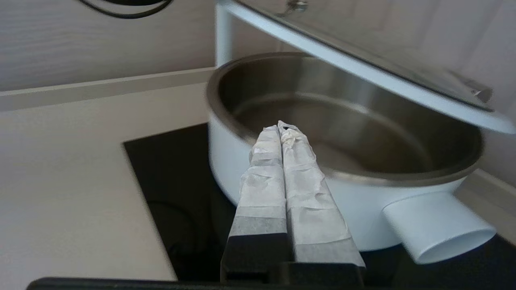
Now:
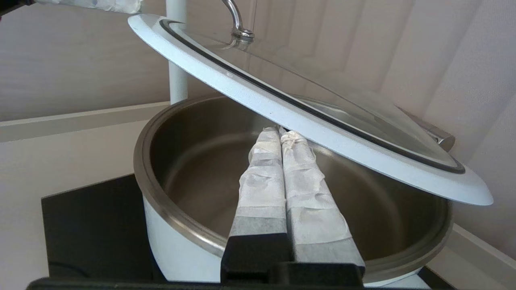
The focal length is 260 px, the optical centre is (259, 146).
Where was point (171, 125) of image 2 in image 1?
[229, 80]
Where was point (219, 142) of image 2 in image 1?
[265, 100]
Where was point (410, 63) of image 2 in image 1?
[451, 20]
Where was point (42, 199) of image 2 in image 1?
[124, 143]
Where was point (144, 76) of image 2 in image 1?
[192, 43]
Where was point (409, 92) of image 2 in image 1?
[448, 50]
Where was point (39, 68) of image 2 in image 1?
[107, 36]
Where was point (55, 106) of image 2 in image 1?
[119, 71]
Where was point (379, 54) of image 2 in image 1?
[419, 13]
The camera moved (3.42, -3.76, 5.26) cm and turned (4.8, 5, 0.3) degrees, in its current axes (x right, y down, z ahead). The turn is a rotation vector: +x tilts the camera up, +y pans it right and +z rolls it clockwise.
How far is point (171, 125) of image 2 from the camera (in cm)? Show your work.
Match in image 1: (229, 80)
Lens distortion: small
Without the rotation = (229, 80) rotated by (-4.8, -5, -0.3) degrees = (206, 102)
Disparity in x = 206 - 171 = 35 px
Pixels from centre = 206 - 259 = -53 px
Depth = (focal length * move right - pixels from centre * move ahead) / disparity = (260 * 3.42 - (-53) * 5.26) / 35 = (889.2 - (-278.78)) / 35 = 1167.98 / 35 = 33.4 cm
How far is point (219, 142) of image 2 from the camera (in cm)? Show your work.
Match in image 1: (265, 100)
Lens distortion: small
Without the rotation = (265, 100) rotated by (-4.8, -5, -0.3) degrees = (242, 122)
Disparity in x = 242 - 219 = 23 px
Pixels from centre = 242 - 259 = -17 px
Depth = (focal length * move right - pixels from centre * move ahead) / disparity = (260 * 3.42 - (-17) * 5.26) / 23 = (889.2 - (-89.42)) / 23 = 978.62 / 23 = 42.5 cm
